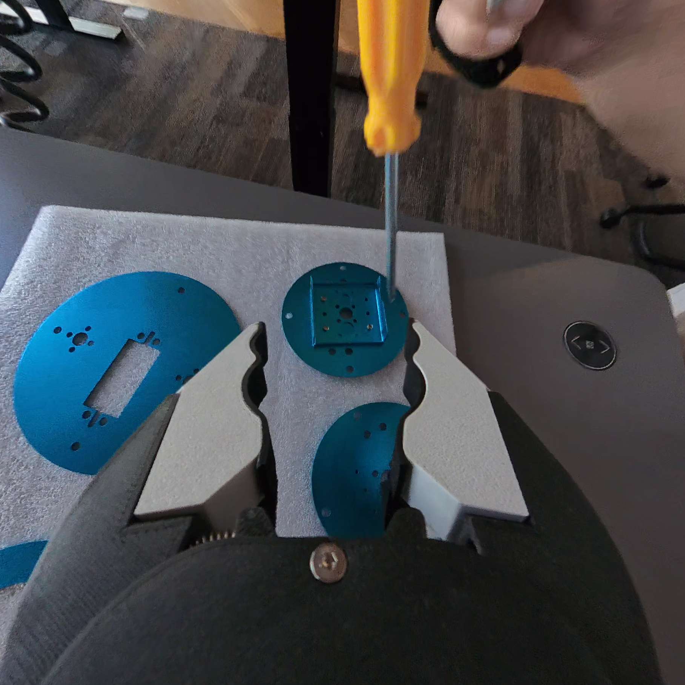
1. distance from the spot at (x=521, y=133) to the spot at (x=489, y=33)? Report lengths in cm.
169.6 centimeters
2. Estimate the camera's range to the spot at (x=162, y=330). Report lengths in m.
0.180 meters
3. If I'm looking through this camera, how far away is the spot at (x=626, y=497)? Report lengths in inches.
6.7 inches
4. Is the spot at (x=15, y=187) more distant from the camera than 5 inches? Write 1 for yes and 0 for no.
1
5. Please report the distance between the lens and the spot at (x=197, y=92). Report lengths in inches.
52.7 inches
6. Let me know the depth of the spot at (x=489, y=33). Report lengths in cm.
13.5 centimeters
